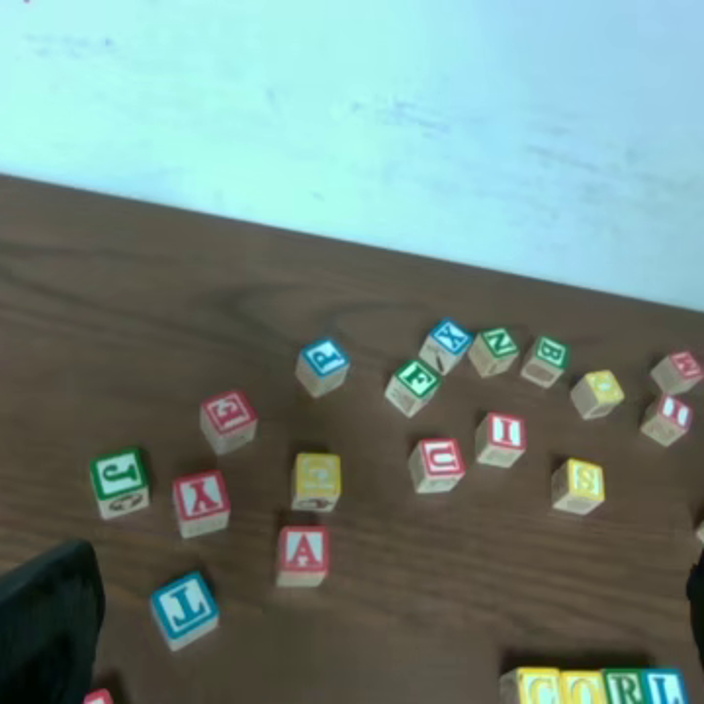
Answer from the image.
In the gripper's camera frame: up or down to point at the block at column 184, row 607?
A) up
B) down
B
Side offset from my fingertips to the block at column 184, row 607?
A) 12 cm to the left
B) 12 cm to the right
A
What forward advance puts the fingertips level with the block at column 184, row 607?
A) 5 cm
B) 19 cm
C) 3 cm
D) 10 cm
B
